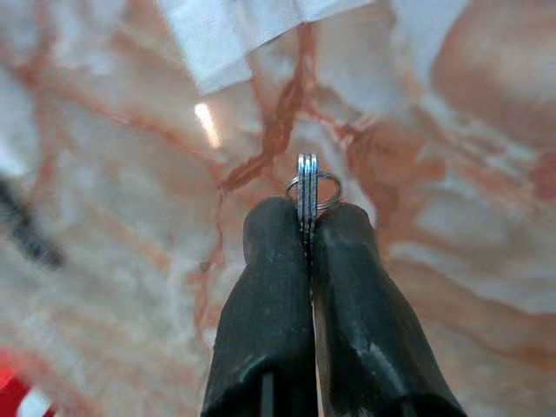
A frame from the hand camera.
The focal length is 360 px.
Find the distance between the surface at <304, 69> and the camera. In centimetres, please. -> roughly 15.8 cm
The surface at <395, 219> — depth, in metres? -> roughly 0.185 m
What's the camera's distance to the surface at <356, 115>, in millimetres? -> roughly 161 mm
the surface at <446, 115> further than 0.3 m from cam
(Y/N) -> N
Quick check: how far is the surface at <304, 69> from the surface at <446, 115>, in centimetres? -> roughly 6.5 cm
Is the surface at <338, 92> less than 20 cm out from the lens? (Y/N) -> Y
